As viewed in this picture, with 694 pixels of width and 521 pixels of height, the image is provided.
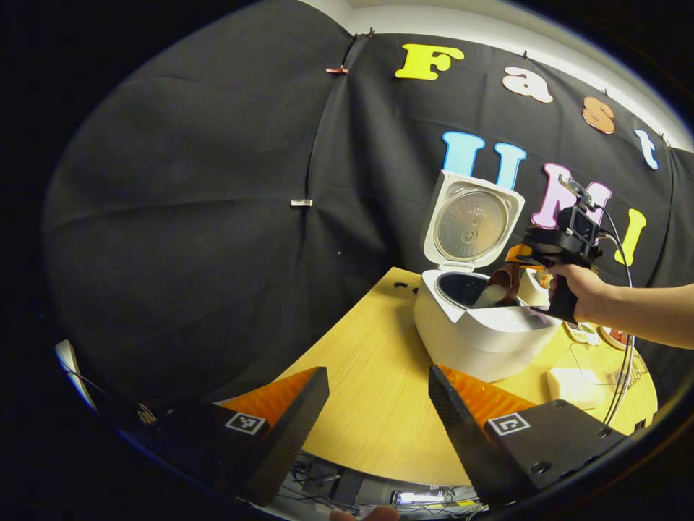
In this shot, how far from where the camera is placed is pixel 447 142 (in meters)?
0.691

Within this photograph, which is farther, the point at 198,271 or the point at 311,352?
the point at 198,271

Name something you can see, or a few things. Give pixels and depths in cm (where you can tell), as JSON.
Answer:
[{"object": "brown wooden spoon", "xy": [503, 283]}, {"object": "white rice cooker", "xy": [483, 336], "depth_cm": 27.1}, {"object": "pale container", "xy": [572, 387]}]

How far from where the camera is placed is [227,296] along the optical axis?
70.0cm

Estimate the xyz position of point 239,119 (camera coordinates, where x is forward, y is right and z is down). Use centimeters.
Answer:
(50.5, -33.4, -46.9)

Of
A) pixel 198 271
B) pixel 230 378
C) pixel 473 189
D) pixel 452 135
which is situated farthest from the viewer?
pixel 230 378

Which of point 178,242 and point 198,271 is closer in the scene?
point 178,242

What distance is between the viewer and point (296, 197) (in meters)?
0.853

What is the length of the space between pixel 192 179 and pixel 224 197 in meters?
0.130

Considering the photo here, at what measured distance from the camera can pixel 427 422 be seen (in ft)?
0.853

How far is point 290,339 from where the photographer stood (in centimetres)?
105.9

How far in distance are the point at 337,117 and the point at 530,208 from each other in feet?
2.831

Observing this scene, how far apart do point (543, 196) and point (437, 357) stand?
78.4 centimetres

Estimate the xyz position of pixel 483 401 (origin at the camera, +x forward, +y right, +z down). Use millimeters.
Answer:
(78, 64, 79)

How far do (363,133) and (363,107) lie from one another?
5.55 inches

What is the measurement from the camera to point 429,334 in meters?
0.413

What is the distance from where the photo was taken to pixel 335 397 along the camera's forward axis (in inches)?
12.43

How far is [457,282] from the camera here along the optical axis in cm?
49.1
